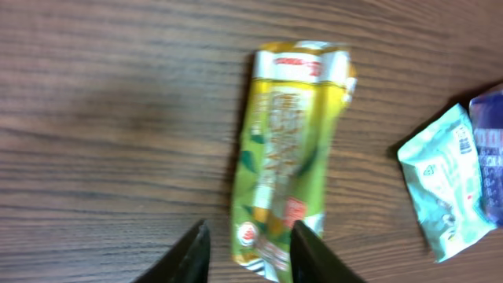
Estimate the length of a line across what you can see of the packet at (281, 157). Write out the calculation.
Actual span ≈ 5.0 cm
Endpoints: (240, 150), (325, 166)
Span in the image = √((325 − 240)² + (166 − 150)²) = 86 px
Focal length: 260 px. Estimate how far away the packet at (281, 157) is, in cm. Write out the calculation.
Depth = focal length × actual span ÷ span in the image = 260 × 5.0 ÷ 86 = 15.1 cm
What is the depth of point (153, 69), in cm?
14.9
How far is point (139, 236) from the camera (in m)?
0.155
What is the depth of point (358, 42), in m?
0.202
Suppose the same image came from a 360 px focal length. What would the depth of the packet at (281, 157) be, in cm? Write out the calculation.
Depth = focal length × actual span ÷ span in the image = 360 × 5.0 ÷ 86 = 20.9 cm
